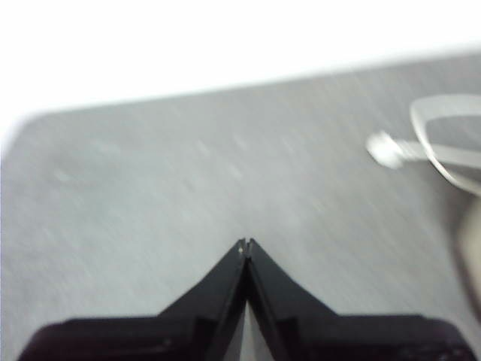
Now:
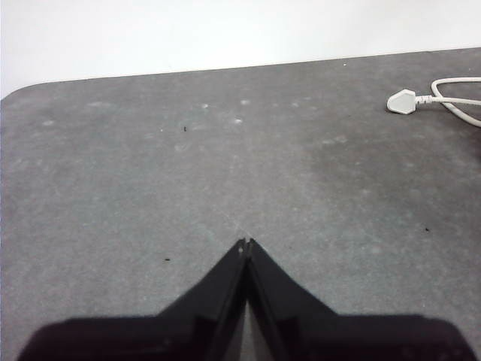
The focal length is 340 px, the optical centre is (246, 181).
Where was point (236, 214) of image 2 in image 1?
hidden
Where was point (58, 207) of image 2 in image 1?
[90, 287]
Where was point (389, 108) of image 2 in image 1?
[372, 154]
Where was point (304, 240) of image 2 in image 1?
hidden
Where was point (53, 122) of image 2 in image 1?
[67, 175]
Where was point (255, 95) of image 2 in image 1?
[249, 131]
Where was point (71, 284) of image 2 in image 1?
out of view
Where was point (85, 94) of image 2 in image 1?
[89, 132]
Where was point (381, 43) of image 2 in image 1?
[372, 55]
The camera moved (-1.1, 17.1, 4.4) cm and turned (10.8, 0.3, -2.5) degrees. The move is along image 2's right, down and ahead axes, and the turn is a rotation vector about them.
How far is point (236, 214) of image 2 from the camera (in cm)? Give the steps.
Match in image 1: hidden, so can't triangulate
Depth by eye ≈ 32.1 cm
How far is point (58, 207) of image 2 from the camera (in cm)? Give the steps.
Match in image 1: (90, 287)
Lens distortion: small
With the camera's turn undone = (90, 287) rotated by (-10.8, -0.3, 2.5) degrees = (69, 355)
Parallax in y = 355 − 207 = 148 px
Pixels from centre = 355 − 181 = 174 px
Depth = (focal length × move down − pixels from centre × move ahead) / parallax = (340 × 17.1 − 174 × 4.4) / 148 = (5814 − 765.6) / 148 = 5048.4 / 148 = 34.1 cm
